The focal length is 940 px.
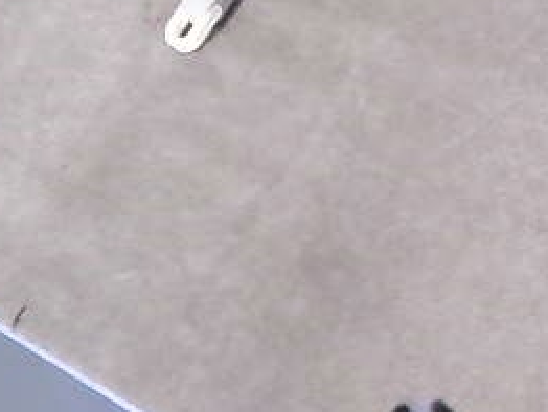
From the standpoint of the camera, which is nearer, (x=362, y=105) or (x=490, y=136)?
(x=490, y=136)

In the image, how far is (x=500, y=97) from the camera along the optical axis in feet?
1.146

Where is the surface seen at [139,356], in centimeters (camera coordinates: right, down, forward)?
(-5.2, 5.9, 37.7)

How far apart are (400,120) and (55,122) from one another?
16.1 centimetres

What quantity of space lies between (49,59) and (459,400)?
0.828 feet

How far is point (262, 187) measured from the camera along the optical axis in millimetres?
381

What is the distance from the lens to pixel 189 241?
0.386 metres

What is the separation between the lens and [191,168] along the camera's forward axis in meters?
0.399

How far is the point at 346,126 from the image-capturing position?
0.374 metres

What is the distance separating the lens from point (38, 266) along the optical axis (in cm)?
41.3

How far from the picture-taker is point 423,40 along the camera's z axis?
1.224ft

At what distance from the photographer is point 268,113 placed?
39.3 cm

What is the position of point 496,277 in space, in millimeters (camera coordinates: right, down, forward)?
(78, 25, 325)

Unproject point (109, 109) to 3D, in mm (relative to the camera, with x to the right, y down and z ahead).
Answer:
(-70, -41, 428)

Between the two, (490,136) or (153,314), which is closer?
(490,136)

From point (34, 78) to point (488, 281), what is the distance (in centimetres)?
23.8

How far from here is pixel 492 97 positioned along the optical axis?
35.1 cm

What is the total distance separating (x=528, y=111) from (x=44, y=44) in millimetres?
232

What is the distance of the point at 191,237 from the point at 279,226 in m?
0.038

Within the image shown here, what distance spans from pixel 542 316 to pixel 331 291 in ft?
0.264
